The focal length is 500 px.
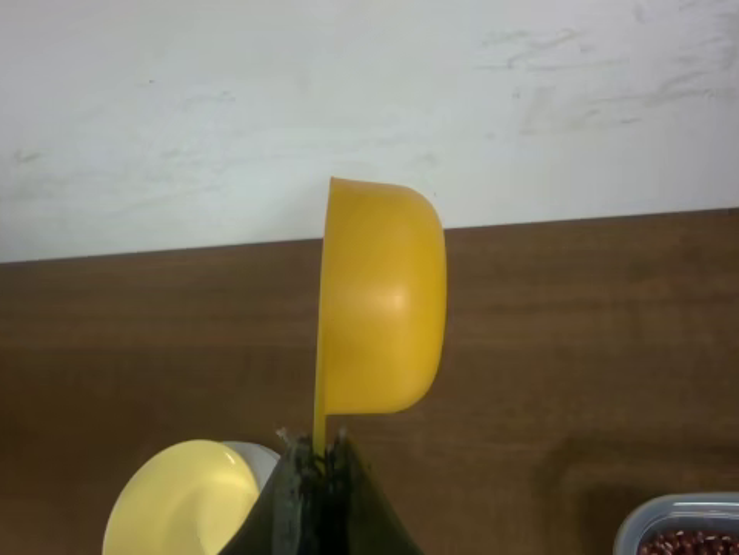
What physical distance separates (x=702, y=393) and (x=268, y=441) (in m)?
0.355

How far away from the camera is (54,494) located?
1.520 ft

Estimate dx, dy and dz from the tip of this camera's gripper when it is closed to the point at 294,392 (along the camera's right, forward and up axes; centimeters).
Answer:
(-6.5, 38.3, -7.6)

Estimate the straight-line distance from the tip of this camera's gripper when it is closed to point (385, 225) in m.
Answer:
0.049

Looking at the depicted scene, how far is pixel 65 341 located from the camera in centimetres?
59.1

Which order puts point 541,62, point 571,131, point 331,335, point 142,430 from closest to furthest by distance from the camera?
point 331,335 < point 541,62 < point 571,131 < point 142,430

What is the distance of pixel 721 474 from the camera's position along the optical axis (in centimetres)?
36.5

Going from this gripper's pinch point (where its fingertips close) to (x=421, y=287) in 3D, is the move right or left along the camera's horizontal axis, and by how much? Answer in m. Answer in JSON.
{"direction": "right", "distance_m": 0.018}

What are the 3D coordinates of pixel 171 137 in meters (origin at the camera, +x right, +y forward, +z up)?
(-0.207, 0.505, 0.145)

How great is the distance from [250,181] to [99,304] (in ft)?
0.891

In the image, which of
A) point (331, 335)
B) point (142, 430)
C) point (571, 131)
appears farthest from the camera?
point (142, 430)

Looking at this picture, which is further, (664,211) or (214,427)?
(664,211)

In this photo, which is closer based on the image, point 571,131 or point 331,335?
point 331,335

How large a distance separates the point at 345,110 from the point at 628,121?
24.3 centimetres

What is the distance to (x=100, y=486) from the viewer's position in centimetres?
45.7

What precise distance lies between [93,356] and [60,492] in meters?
0.156

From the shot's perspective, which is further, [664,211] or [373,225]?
[664,211]

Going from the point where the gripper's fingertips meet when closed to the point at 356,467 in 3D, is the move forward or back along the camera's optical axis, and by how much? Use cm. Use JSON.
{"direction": "back", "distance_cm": 1.7}

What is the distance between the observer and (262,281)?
579 mm

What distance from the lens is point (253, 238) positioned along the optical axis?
24.20 inches

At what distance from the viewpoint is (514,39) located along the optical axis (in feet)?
1.294

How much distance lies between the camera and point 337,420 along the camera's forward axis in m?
0.450

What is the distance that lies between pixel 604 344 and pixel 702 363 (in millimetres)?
70

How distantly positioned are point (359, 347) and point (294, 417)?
38.3cm

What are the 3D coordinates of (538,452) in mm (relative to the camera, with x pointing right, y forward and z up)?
(130, 398, -136)

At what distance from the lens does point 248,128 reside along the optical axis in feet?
1.596

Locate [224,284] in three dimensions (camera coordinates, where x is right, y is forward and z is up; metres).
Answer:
(-0.175, 0.590, -0.008)
